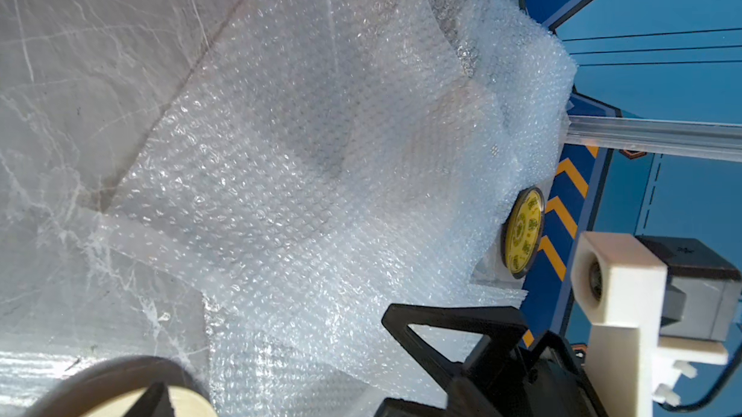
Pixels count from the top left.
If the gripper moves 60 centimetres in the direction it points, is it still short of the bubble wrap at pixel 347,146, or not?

No.

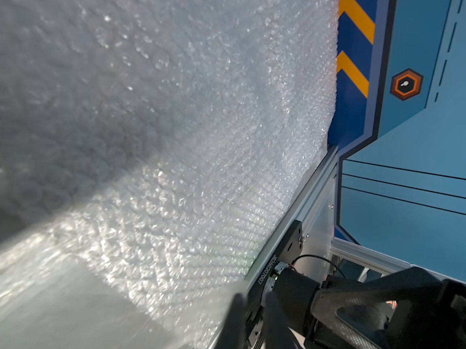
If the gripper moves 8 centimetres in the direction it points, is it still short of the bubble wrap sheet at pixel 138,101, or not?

No.

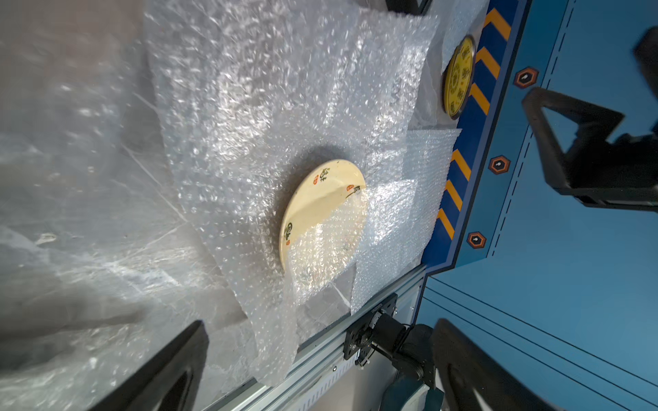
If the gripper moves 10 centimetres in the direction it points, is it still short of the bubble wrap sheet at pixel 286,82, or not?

Yes.

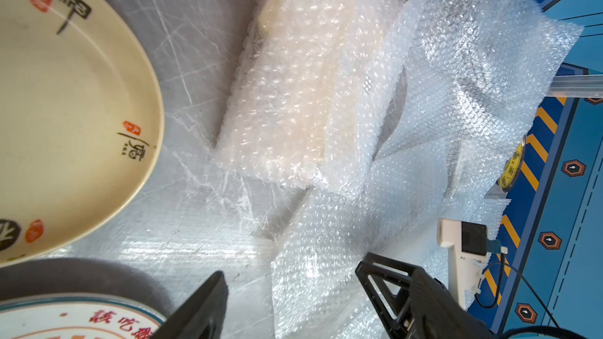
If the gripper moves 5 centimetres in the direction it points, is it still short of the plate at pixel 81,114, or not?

Yes.

